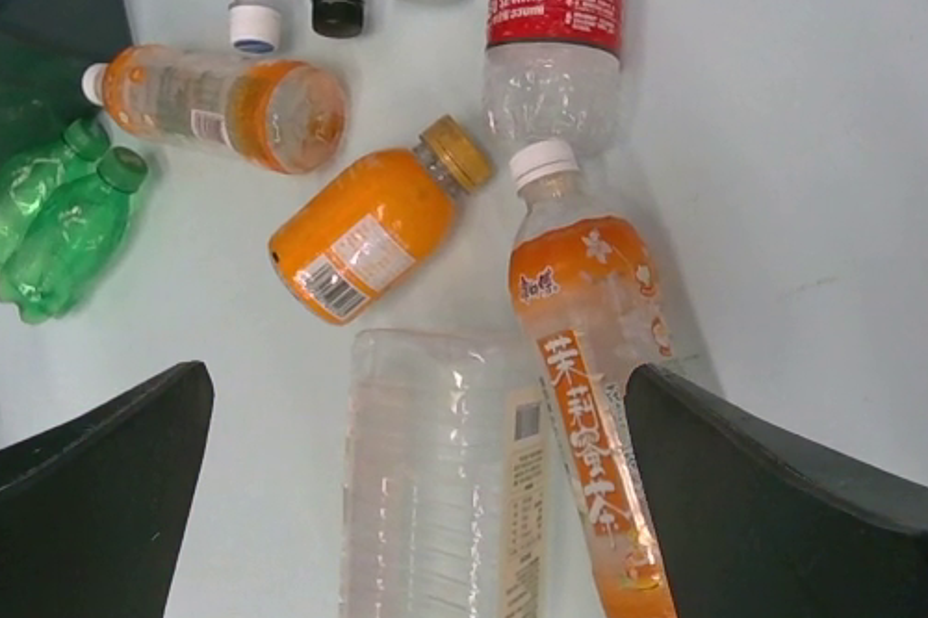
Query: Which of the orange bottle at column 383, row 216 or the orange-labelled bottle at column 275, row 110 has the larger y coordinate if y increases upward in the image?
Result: the orange-labelled bottle
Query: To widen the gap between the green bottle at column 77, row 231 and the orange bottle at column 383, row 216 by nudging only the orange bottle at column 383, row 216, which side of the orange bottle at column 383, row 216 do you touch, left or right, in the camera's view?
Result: left
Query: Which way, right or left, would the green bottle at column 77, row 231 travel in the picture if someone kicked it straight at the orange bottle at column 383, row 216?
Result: right
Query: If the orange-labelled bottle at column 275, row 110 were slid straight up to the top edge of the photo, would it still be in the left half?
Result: yes
